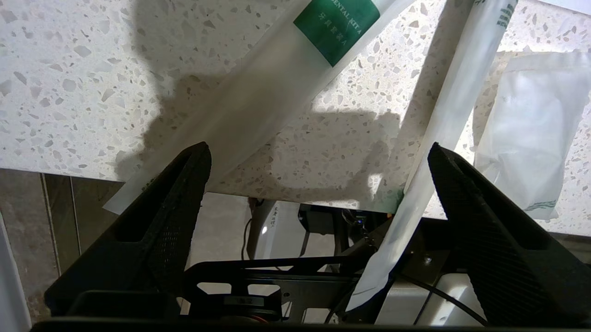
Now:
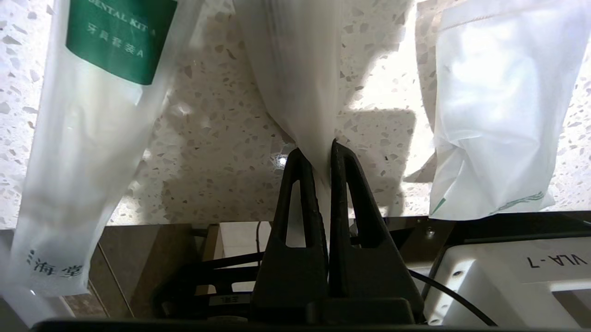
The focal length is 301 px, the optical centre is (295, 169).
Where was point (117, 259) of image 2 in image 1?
hidden
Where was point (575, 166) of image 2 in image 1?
[572, 194]
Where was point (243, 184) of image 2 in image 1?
[330, 170]
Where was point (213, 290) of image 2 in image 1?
[228, 290]
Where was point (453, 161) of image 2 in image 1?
[496, 171]
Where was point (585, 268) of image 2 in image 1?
hidden
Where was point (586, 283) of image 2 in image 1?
hidden
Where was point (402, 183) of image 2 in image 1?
hidden
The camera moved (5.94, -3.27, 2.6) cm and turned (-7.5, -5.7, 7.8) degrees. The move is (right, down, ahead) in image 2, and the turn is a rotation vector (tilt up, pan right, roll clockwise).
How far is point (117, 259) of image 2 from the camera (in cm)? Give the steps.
Match in image 1: hidden, so can't triangulate
Depth ≈ 68.4 cm
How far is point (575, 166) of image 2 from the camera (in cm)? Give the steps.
Match in image 1: (572, 194)
Lens distortion: small
Corrected for the turn = (572, 194) rotated by (7.5, 5.7, -7.8) degrees = (633, 111)
Shift in x = 633 - 575 = 58 px
Pixels from centre = 633 - 295 = 338 px
Depth = (focal length · move right - pixels from centre · move ahead) / shift = (301 · 5.94 - 338 · 2.6) / 58 = (1787.94 - 878.8) / 58 = 909.14 / 58 = 15.7 cm
